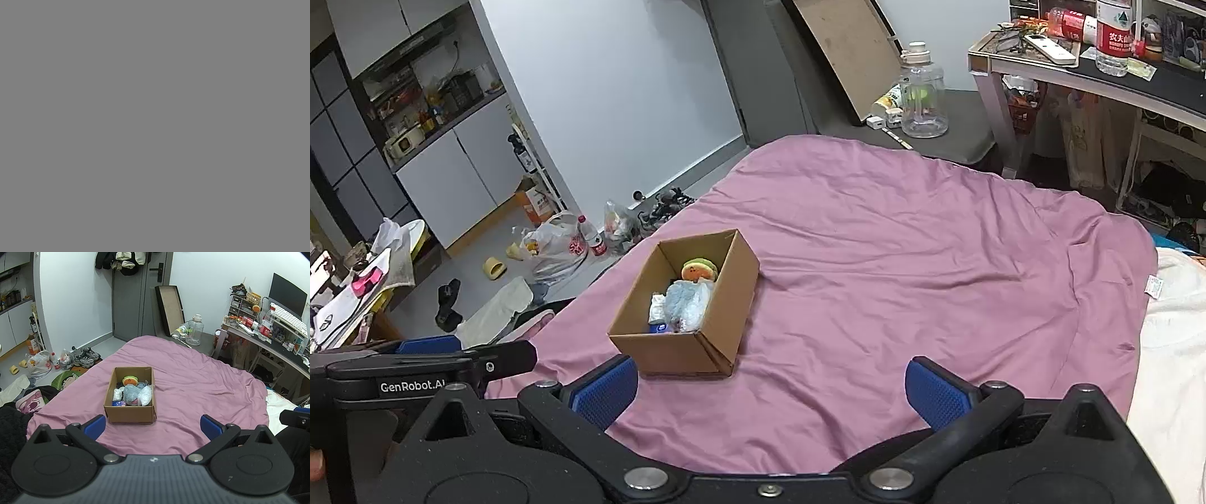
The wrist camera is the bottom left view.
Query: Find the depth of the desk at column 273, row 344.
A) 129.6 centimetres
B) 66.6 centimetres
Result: B
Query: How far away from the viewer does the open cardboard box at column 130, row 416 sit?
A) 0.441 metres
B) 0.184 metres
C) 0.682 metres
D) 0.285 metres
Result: A
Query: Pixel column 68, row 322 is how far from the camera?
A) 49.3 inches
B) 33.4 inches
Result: A
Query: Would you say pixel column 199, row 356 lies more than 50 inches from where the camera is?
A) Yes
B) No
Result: B
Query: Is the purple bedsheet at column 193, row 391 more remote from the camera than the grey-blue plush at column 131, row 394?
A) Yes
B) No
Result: A
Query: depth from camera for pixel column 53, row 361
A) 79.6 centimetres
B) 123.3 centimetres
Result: B
